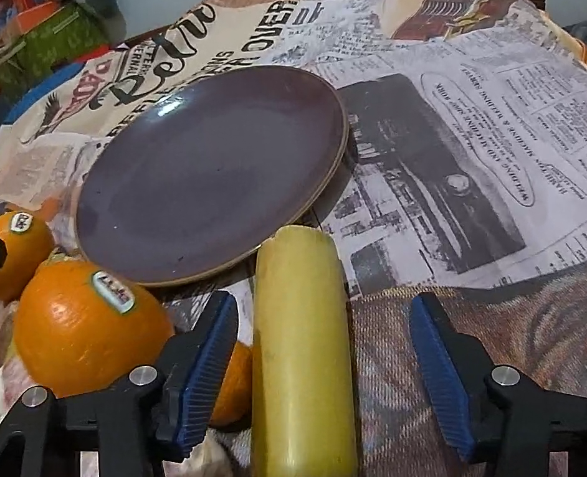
Q1. From point (x=574, y=367), how far is point (x=218, y=185), in cm? Return JSON.
A1. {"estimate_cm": 22.0}

Q2. Does the camera see point (x=28, y=207) from a shorter distance than point (x=574, y=367)? Return JSON.
A2. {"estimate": false}

Q3. Point (x=218, y=185) or point (x=189, y=37): which one is farther away from the camera? Return JSON.
A3. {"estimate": "point (x=189, y=37)"}

Q4. So how far away from us is point (x=278, y=37) in this picture, in cm? Return JSON.
A4. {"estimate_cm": 42.8}

